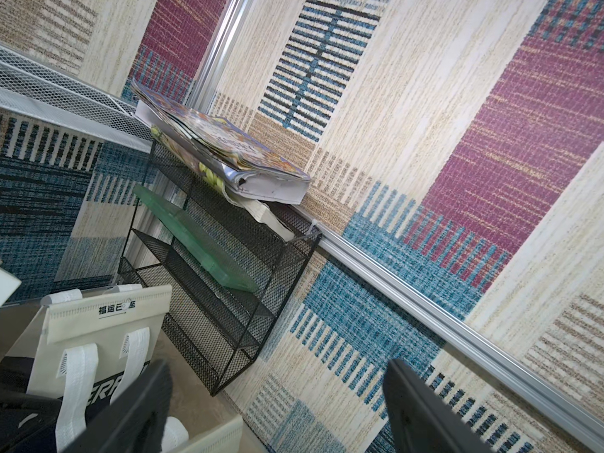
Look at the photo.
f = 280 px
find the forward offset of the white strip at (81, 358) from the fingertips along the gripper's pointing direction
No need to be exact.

approx. 10 cm

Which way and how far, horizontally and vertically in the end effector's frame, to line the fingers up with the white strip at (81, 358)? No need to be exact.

left by 17 cm, down by 12 cm

